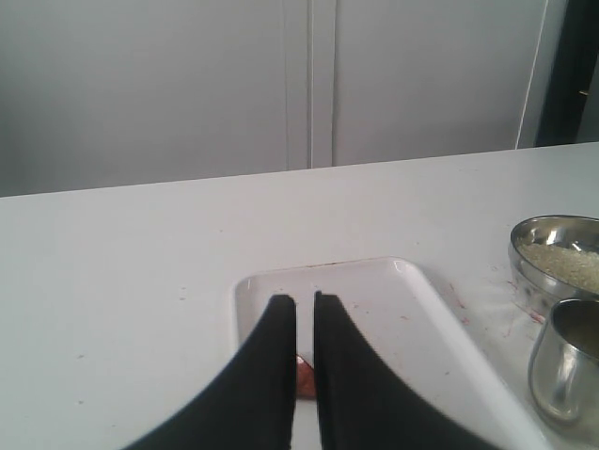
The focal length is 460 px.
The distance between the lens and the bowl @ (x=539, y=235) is 0.502 m.
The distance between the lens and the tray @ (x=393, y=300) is 0.459 m.
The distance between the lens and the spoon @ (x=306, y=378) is 0.364 m.
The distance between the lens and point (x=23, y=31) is 0.786 m.
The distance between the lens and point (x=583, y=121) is 1.032 m.
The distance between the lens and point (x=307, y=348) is 0.398 m.
